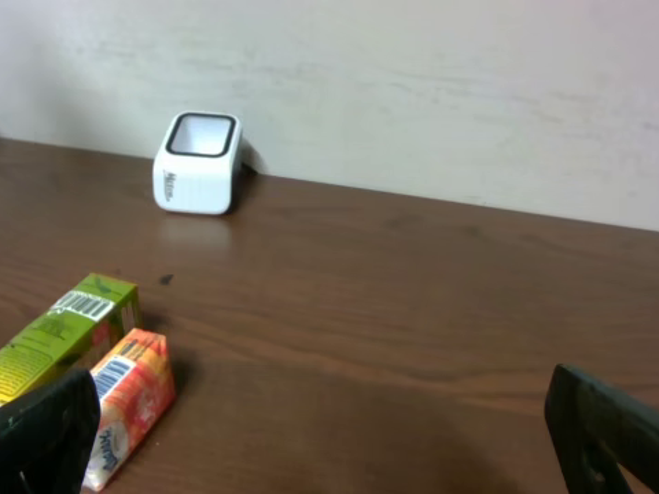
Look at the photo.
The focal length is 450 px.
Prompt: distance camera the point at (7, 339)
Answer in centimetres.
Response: 31.7 centimetres

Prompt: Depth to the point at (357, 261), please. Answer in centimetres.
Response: 44.9 centimetres

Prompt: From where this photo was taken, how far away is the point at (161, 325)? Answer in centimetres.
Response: 34.5 centimetres

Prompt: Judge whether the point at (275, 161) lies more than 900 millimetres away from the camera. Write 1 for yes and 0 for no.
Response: 0

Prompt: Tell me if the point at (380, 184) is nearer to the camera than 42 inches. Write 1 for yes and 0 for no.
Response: 1

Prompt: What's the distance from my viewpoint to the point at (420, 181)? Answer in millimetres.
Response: 594 millimetres

